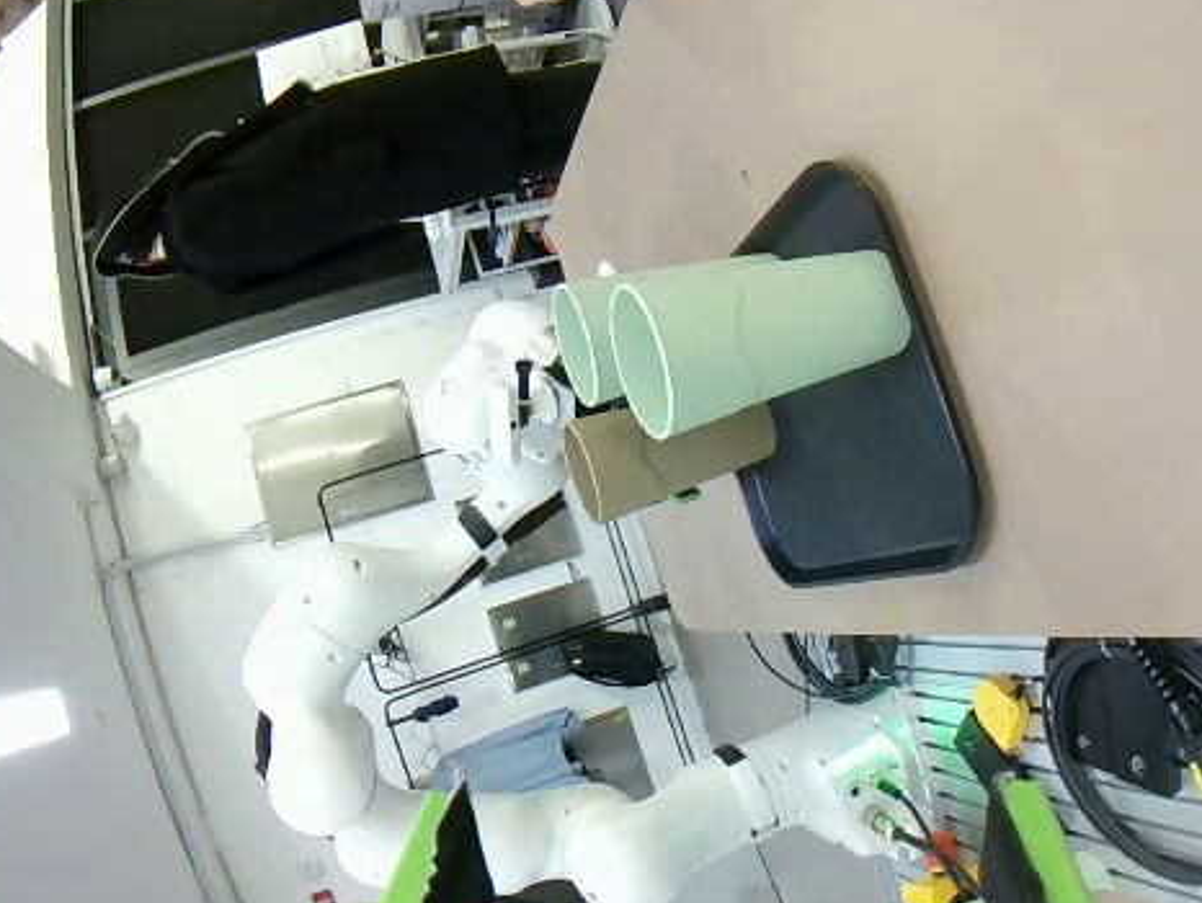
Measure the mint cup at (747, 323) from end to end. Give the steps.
Physical size ≈ 16.9 cm
Edge pixels: (617, 367), (894, 275)
Apparent size = √((894 − 617)² + (367 − 275)²) = 292 px
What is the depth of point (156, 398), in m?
3.73
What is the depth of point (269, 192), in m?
2.07
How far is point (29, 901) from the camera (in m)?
1.96
